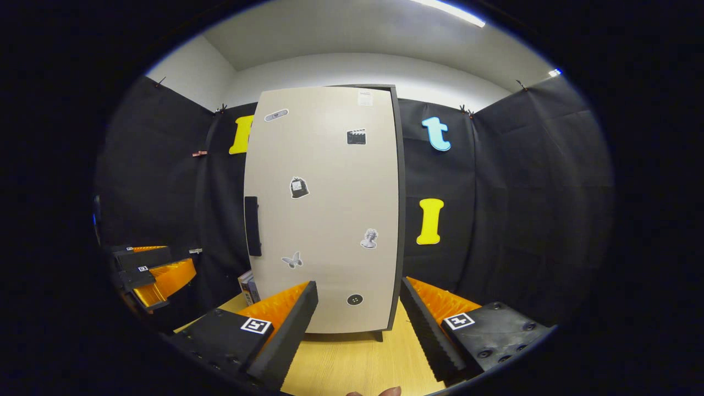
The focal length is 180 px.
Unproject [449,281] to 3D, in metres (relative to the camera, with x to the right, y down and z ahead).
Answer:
(0.656, 0.614, 0.951)

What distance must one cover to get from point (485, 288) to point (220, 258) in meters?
1.54

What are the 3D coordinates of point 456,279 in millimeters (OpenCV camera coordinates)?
(705, 596, 944)

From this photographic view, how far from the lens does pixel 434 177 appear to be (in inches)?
36.91

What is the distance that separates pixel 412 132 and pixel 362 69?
803 millimetres

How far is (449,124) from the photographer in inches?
36.46

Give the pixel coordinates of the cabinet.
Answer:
(330, 209)

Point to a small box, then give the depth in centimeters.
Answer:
[245, 286], 44.2 centimeters

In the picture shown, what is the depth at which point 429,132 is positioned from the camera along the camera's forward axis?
92.0cm

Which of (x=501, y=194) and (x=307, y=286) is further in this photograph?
(x=501, y=194)

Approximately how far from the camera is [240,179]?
0.79m

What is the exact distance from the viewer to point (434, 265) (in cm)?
95.9

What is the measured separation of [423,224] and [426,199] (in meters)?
0.16

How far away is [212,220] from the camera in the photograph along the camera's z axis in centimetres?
74.8

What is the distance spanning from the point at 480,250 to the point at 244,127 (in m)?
1.59

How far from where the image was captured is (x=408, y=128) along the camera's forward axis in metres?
0.92

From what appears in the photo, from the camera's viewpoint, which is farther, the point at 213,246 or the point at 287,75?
the point at 287,75

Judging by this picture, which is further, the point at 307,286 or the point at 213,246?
the point at 213,246

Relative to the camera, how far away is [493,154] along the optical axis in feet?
2.43
